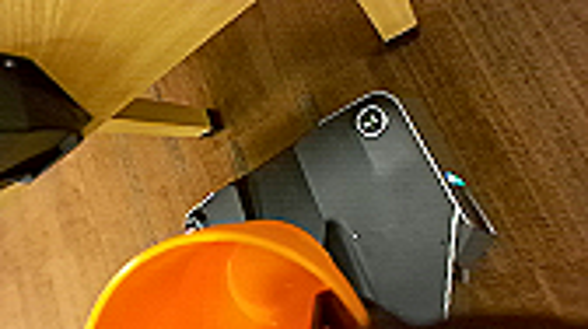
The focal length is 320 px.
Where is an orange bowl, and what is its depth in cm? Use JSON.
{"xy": [218, 285], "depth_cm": 16.2}
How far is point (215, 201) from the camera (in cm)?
78.7
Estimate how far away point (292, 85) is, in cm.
96.6
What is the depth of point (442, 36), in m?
0.747
